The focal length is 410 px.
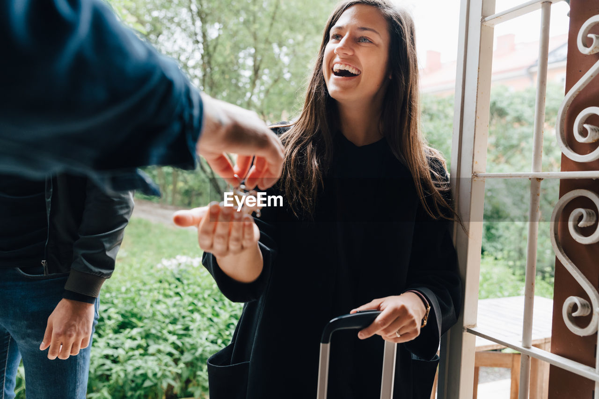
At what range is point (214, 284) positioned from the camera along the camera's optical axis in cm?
380

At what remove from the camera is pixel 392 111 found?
133cm

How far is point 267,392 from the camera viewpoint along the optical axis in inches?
44.8

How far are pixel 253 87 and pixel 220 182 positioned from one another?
1.39 m

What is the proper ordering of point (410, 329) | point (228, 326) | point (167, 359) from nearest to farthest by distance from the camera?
point (410, 329), point (167, 359), point (228, 326)

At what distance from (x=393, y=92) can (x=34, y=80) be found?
1.13 metres

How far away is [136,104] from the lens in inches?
17.3

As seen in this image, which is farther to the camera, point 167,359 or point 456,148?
point 167,359

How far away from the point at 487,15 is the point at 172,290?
3.21 meters

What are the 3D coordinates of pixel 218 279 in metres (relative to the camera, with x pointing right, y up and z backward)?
(-0.21, -0.20, -1.05)

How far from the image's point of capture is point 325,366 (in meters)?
0.91

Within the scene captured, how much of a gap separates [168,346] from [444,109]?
525 centimetres

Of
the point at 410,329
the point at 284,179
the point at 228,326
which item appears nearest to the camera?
the point at 410,329

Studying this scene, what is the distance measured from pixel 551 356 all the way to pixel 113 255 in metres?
1.26

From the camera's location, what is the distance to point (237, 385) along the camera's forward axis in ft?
3.97

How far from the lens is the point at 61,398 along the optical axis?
1241 mm

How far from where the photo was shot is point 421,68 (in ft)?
4.69

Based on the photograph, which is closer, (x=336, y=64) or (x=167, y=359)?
(x=336, y=64)

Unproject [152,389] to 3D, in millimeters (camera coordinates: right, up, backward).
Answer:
(-926, -1198, -2604)

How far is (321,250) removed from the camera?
1.18 metres

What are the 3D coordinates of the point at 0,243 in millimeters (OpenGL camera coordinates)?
(-885, -129, -1226)

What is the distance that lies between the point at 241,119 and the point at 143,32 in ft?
15.5

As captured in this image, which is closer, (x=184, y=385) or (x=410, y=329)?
(x=410, y=329)
